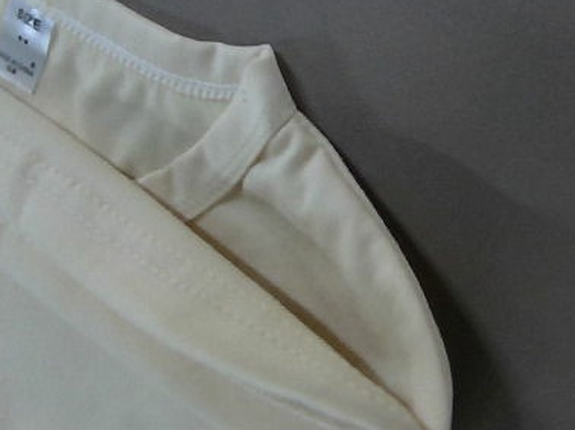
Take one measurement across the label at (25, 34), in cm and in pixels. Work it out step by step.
True size ≈ 2.8 cm
Edge pixels: (7, 81), (36, 9)
Size in the image = √((36 − 7)² + (81 − 9)²) = 78 px
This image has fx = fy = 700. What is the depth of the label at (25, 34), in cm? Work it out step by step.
Distance = focal length × true size / size in the image = 700 × 2.8 / 78 = 25.1 cm
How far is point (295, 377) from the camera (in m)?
0.185
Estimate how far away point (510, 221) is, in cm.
19.4
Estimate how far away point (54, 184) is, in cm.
22.6
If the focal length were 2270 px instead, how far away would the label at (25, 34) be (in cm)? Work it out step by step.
Distance = focal length × true size / size in the image = 2270 × 2.8 / 78 = 81.5 cm
